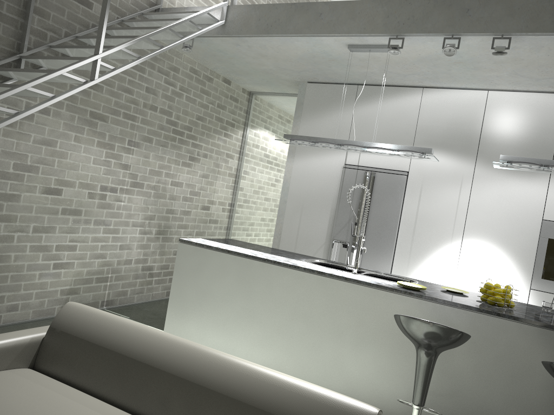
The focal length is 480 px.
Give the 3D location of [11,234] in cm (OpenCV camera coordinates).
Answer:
(-226, 23, 408)

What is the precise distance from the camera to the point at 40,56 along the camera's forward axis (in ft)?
12.3

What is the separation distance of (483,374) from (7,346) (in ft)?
9.37

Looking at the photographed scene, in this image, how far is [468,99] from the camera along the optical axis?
5.13 meters

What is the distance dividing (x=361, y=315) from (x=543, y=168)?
1760 millimetres

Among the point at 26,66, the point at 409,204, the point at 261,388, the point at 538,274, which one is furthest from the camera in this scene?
the point at 409,204

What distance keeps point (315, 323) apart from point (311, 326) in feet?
0.15

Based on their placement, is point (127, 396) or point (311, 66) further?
point (311, 66)

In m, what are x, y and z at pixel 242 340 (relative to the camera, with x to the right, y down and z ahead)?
(-0.29, 1.11, 4.00)

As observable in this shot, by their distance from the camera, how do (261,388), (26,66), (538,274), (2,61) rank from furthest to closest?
(538,274) → (26,66) → (2,61) → (261,388)

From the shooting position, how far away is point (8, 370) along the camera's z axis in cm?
241

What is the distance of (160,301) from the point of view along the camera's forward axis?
593 centimetres

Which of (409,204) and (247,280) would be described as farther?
(409,204)

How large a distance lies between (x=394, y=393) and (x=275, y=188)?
12.6 ft

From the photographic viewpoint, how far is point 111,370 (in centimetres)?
234

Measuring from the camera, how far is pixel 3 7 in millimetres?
3732

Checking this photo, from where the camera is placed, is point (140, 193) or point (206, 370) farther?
point (140, 193)

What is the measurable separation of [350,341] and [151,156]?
3.15m

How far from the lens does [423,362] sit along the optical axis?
290cm

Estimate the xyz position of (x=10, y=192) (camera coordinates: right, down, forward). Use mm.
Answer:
(-2233, -129, 4022)

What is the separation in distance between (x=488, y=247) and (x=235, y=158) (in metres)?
3.66

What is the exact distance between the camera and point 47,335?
102 inches

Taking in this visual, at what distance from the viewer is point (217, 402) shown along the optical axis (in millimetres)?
2080
